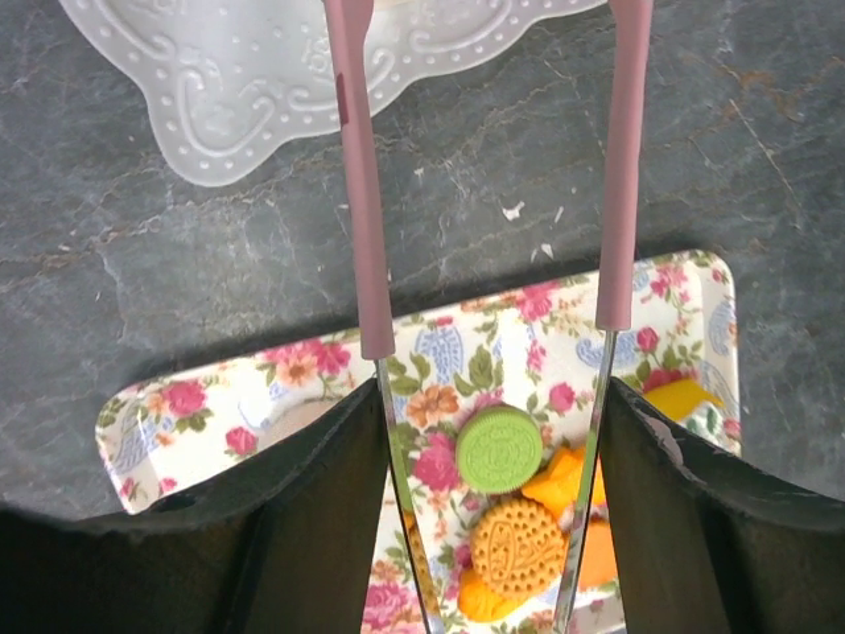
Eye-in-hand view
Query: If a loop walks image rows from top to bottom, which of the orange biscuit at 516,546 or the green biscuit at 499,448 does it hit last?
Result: the orange biscuit
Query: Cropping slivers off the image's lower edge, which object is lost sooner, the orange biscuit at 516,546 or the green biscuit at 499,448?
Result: the orange biscuit
